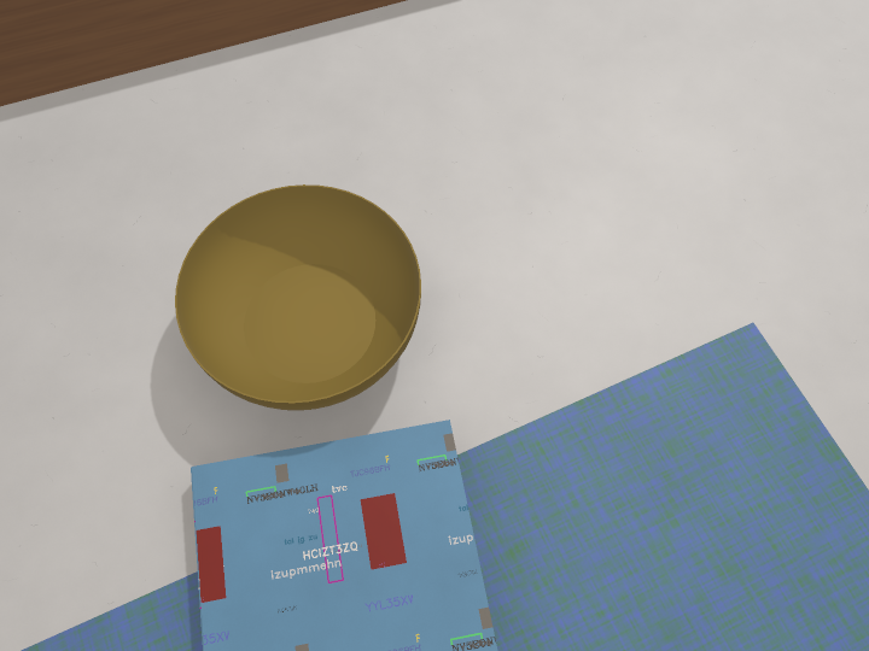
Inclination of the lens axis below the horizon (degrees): 65 deg
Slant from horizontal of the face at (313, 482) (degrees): 0 deg
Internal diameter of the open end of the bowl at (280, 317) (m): 0.15m
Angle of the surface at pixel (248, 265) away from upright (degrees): 49 deg
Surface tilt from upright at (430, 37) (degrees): 90 deg
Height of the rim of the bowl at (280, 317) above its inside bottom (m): 0.05m
